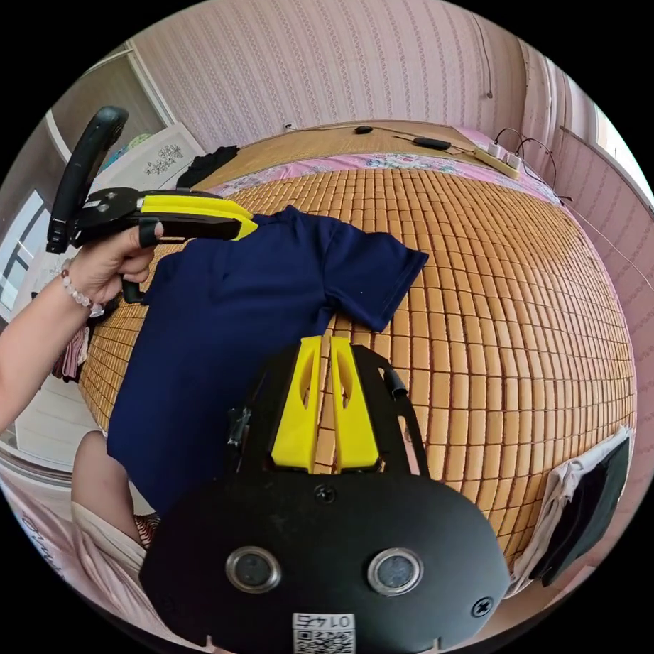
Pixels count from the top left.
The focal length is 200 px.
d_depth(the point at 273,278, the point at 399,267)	3.8 centimeters
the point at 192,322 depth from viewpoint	28.6 centimeters
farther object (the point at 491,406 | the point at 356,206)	the point at 356,206
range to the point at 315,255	28.7 centimeters
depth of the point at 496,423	14.4 centimeters
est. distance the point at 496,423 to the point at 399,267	21.7 centimeters
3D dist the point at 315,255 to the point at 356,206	14.7 centimeters
